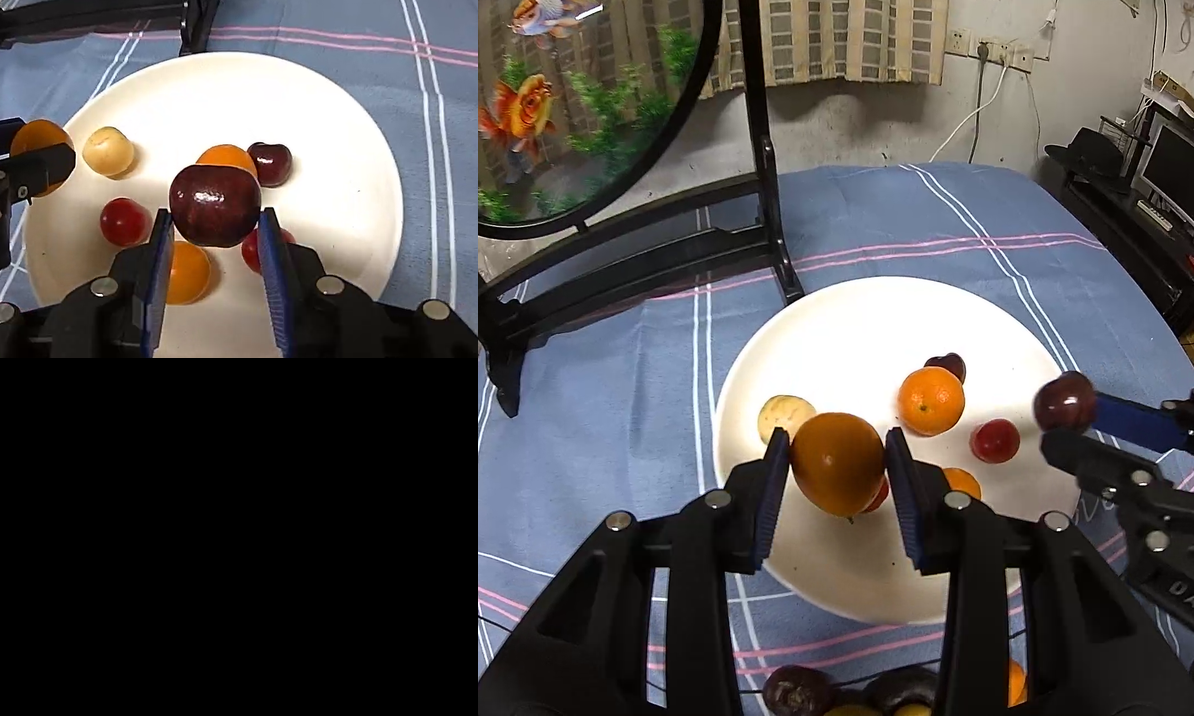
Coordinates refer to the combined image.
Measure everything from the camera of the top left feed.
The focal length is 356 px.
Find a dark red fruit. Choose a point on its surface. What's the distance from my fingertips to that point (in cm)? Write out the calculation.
Where the fingertips would meet: at (221, 226), depth: about 12.9 cm
Dark red fruit: at (215, 205), depth: about 12.0 cm
Ahead = object depth - fingertip depth = 12.0 - 12.9 = -0.9 cm
Right of the fingertips: about -0.2 cm
Down from the fingertips: about -1.0 cm
Distance = sqrt(ahead^2 + right^2 + down^2) = sqrt((-0.9)^2 + (-0.2)^2 + (-1.0)^2) = 1.4 cm
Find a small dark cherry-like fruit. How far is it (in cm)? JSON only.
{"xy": [270, 164], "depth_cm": 23.4}
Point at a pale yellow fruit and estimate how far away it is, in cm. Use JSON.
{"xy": [107, 151], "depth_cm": 25.0}
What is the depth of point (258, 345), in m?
0.17
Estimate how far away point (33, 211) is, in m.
0.23
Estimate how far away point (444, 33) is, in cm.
29.4
